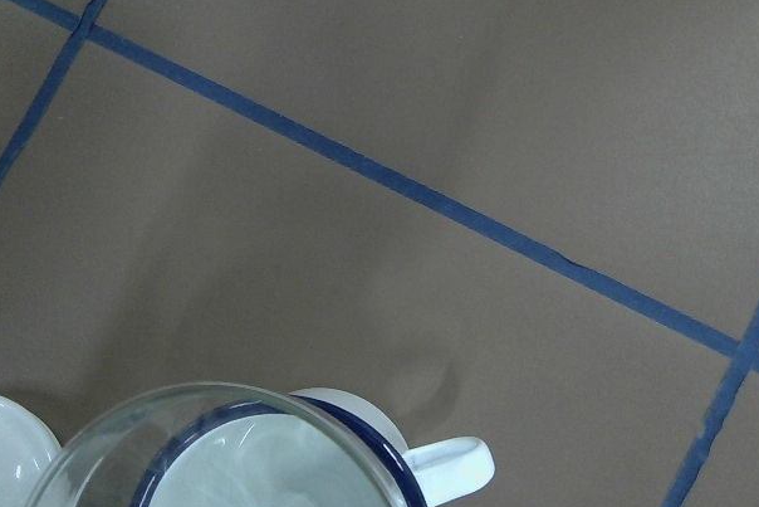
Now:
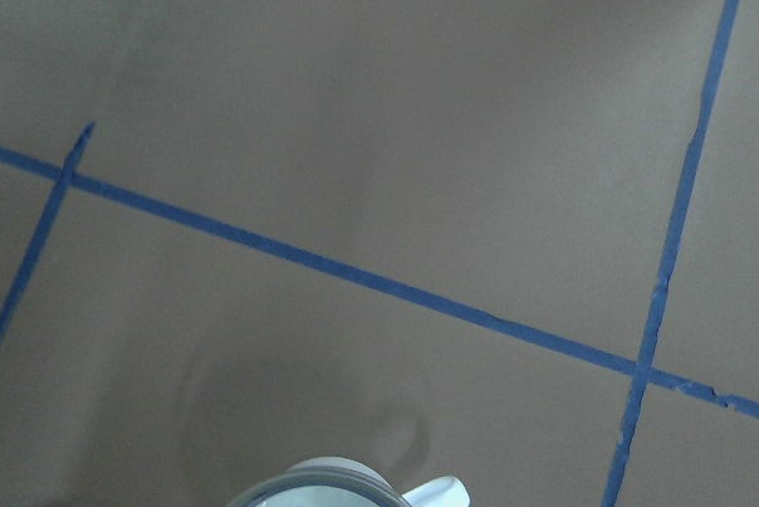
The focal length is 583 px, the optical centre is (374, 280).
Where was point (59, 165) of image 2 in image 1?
[78, 13]
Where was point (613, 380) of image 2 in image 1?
[705, 359]
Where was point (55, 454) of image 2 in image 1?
[33, 337]
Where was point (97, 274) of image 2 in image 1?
[103, 142]
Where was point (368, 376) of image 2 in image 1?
[396, 306]
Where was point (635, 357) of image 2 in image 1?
[739, 336]
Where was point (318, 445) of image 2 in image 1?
[325, 377]
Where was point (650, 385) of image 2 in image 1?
[752, 373]
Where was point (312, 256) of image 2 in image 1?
[350, 152]
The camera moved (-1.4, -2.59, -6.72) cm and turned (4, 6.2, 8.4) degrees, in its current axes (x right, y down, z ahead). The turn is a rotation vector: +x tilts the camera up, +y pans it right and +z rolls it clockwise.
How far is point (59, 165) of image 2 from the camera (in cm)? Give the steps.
Same point in image 1: (78, 13)
Lens distortion: small
Without the rotation = (78, 13) rotated by (-4, -6.2, -8.4) degrees = (-32, 97)
Shift in x = -32 - 59 = -91 px
Pixels from centre = -32 - 374 = -406 px
Depth = (focal length * move right - pixels from centre * move ahead) / shift = (583 * (-1.4) - (-406) * (-6.72)) / (-91) = (-816.2 - 2728.32) / (-91) = -3544.52 / (-91) = 39.0 cm
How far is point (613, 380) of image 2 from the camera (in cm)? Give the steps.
Same point in image 1: (705, 359)
Lens distortion: small
Without the rotation = (705, 359) rotated by (-4, -6.2, -8.4) degrees = (639, 353)
Shift in y = 353 - 380 = -27 px
Pixels from centre = 353 - 280 = 73 px
Depth = (focal length * move down - pixels from centre * move ahead) / shift = (583 * (-2.59) - 73 * (-6.72)) / (-27) = (-1509.97 - (-490.56)) / (-27) = -1019.41 / (-27) = 37.8 cm
